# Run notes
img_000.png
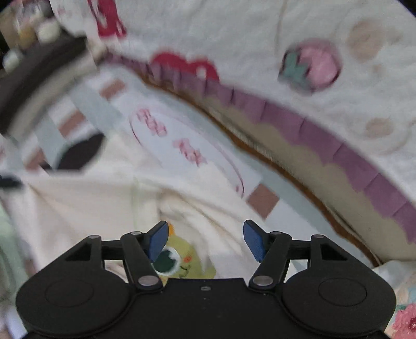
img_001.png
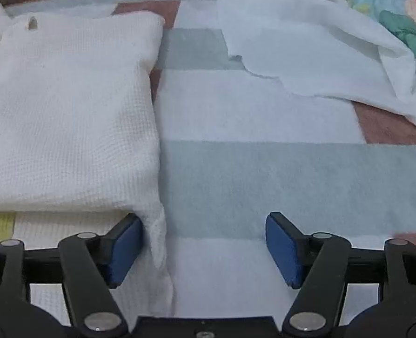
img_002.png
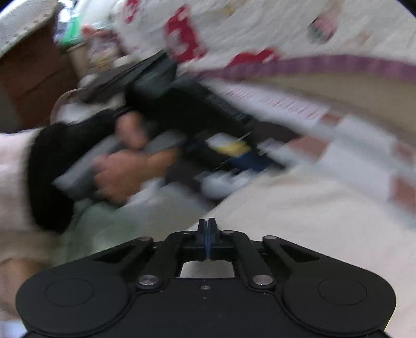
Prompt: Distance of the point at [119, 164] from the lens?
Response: 15.2cm.

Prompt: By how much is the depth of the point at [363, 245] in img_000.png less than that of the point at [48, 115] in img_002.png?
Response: 45.2cm.

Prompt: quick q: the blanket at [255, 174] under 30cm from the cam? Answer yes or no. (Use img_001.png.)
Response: Yes.

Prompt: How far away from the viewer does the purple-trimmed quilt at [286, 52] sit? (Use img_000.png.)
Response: 17.3cm.

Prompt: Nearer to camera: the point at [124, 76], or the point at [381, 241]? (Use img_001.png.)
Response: The point at [381, 241].

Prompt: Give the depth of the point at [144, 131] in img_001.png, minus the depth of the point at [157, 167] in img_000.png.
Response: -13.2cm.

